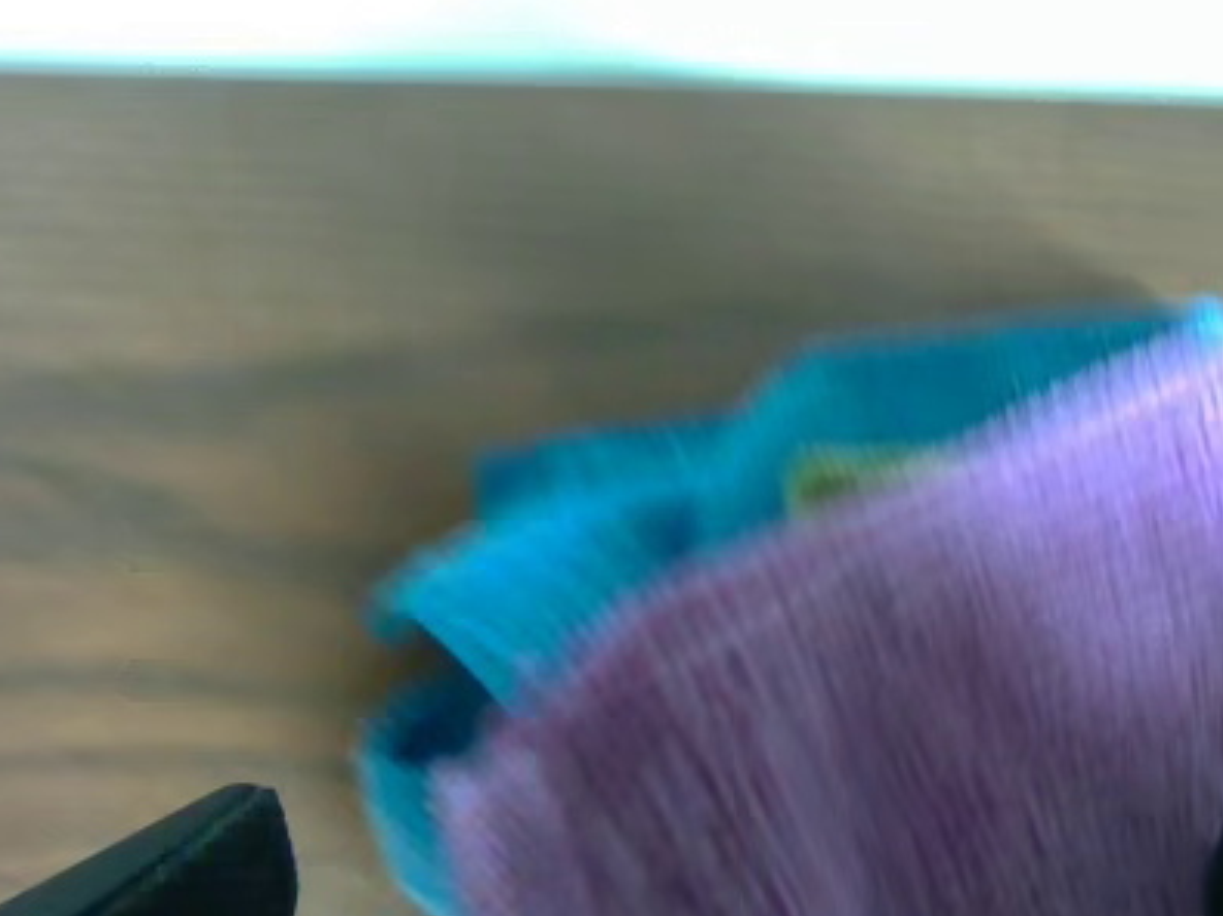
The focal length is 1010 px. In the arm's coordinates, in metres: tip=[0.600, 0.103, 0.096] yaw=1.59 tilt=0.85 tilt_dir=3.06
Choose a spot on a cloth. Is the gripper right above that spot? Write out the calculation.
Cloth: at (1171, 518)
Spot straight below the gripper: (723, 842)
Gap right in the image ≈ 0.053 m
Gap up in the image ≈ 0.037 m
Image right, in the arm's axes = (cos(yaw), sin(yaw)) = (cos(1.59), sin(1.59)) = (-0.019, 1.000)
Image up, in the arm's axes = (-sin(yaw), cos(yaw)) = (-1.000, -0.019)
Move = gap right × image right + gap up × image up = 0.053 × (-0.019, 1.000) + 0.037 × (-1.000, -0.019) = (-0.038, 0.052) m
Target = tip + move = (0.600, 0.103) + (-0.038, 0.052) = (0.562, 0.155) m
Distance to move = √((-0.038)² + 0.052²) = 0.064 m
Lined up (within 0.02 m)? 0.064 ≥ 0.02, so no
